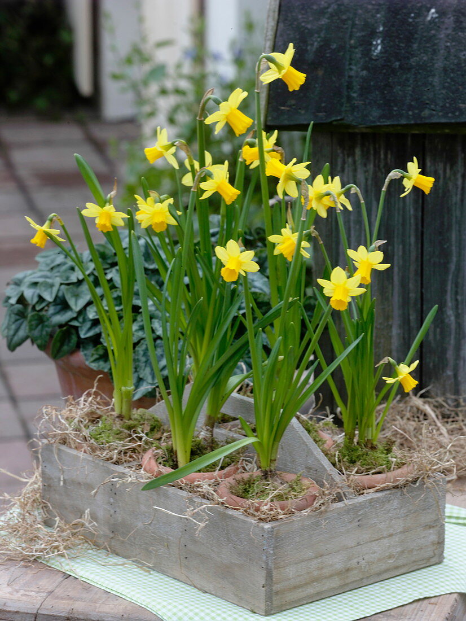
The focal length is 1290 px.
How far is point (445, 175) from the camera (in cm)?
164.1
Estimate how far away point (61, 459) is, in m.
1.474
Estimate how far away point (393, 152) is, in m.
1.644
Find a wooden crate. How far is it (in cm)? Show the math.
Pixel: (246, 540)
Endpoints: (44, 497), (442, 552)
Size in pixels = sqrt((442 - 44)^2 + (552 - 497)^2) = 402 px
Real size ≈ 42.0 cm
Distance = focal length * real size / size in pixels = 1290 * 42.0 / 402 = 134.8 cm
